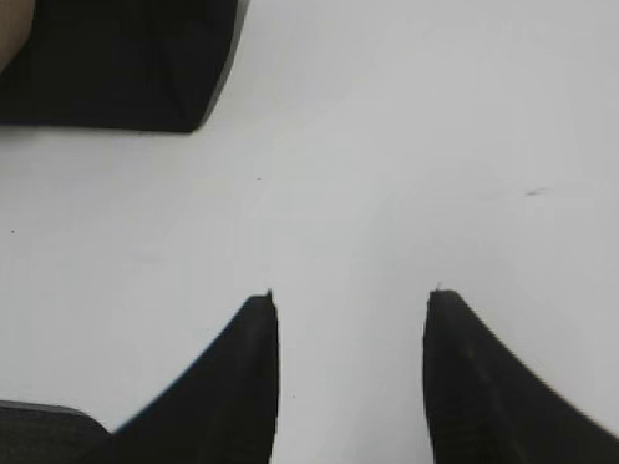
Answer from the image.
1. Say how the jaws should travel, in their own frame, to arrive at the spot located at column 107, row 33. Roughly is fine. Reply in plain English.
Measured from the fingertips in the gripper frame, the spot located at column 107, row 33 lies 133 mm left, 23 mm up and 263 mm forward.
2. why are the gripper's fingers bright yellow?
they aren't yellow, the gripper's fingers are black.
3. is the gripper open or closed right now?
the gripper is open, with a clear gap between its two fingers.
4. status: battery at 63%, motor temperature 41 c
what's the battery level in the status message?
the battery is at 63%.
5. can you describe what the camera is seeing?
it's a view down onto a mostly empty white surface with a few small marks on it. two dark fingers reach in from the bottom, and there are dark shapes in the top left and bottom left corners, with a bit of brown at the very top left.
